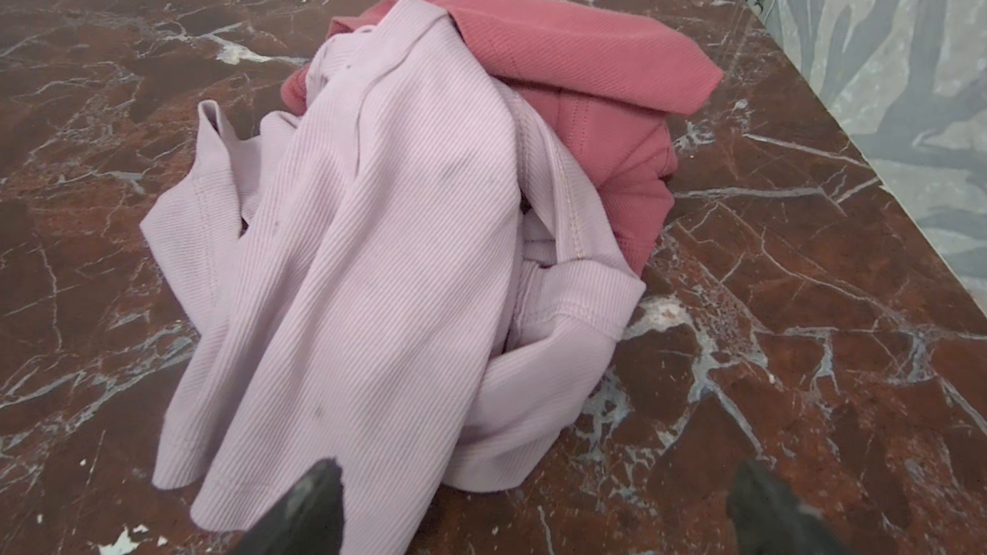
Approach-axis distance from fingertips to the rose cloth at (576,58), please. Use a full sentence.
Answer: Along the tool axis, the rose cloth at (576,58) sits beyond the tool tip by 0.153 metres.
How far is the lilac cloth at (384,234) from the end of the gripper fingers? Use a full sentence.
Answer: The lilac cloth at (384,234) lies roughly 0.104 metres from the fingertips.
For the next grasp on the rose cloth at (576,58), shift left or shift right? Use a full sentence.
Answer: To grasp the rose cloth at (576,58), the jaws have to slide right.
